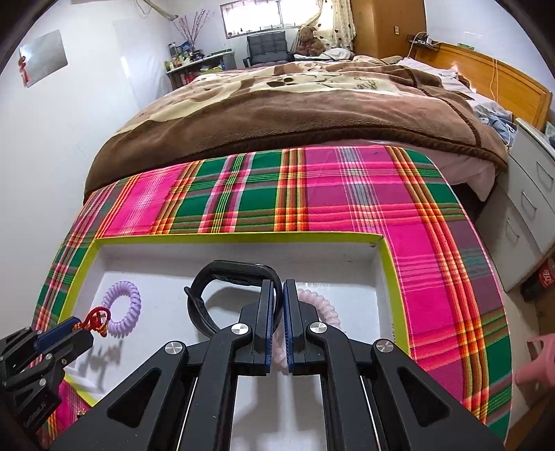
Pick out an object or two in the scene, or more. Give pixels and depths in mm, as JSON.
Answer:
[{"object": "brown blanket-covered bed", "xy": [295, 115], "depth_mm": 520}]

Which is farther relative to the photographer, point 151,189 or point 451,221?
point 151,189

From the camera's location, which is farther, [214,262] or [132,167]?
[132,167]

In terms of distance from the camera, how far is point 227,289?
155 millimetres

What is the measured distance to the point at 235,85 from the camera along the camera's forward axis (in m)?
0.770

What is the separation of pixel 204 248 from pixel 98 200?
12.22 inches

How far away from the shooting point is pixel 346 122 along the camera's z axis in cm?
48.3

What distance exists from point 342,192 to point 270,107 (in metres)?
0.492

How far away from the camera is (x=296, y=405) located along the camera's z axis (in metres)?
0.097

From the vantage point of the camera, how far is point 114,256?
0.183 metres

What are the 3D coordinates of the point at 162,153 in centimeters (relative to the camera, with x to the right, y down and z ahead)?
(-33.9, -23.7, 54.5)

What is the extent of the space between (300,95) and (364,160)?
540 mm

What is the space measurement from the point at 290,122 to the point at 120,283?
1.732 feet

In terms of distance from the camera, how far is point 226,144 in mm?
536

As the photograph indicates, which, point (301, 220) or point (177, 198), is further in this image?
point (177, 198)

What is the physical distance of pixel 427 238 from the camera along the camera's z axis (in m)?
0.156

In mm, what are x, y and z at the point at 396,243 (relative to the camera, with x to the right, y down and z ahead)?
(102, 9, 160)

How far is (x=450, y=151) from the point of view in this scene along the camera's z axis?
1.475 ft
